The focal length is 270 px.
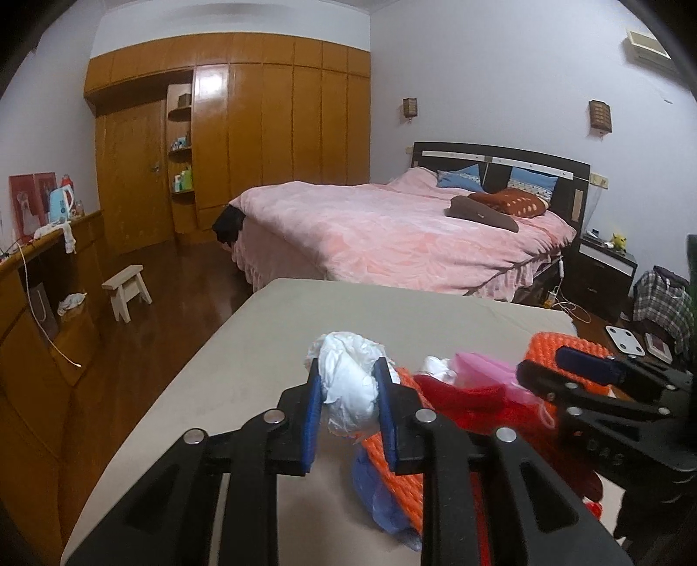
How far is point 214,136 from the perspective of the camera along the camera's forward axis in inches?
84.87

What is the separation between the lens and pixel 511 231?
914 mm

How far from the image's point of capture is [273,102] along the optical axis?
91.29 inches

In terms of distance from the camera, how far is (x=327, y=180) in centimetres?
315.0

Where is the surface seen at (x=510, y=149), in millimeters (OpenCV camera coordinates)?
(1415, -1290, 1753)

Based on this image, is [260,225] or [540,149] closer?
[260,225]

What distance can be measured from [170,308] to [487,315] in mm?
1662

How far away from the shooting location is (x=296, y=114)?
2.527m

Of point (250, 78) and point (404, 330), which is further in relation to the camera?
point (250, 78)

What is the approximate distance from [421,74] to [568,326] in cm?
320.2

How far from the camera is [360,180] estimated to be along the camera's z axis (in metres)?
3.408

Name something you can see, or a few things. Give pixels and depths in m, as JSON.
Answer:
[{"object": "blue plastic scrap", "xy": [379, 492], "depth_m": 0.135}, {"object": "crumpled white tissue ball", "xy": [348, 379], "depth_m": 0.104}]

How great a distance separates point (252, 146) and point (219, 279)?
1.668m

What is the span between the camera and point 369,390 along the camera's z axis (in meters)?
0.101

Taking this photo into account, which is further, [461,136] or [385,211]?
[461,136]

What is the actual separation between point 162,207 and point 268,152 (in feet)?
4.814

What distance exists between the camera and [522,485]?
0.043 metres

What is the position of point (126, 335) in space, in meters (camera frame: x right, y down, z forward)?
(-1.240, 0.215, 1.098)
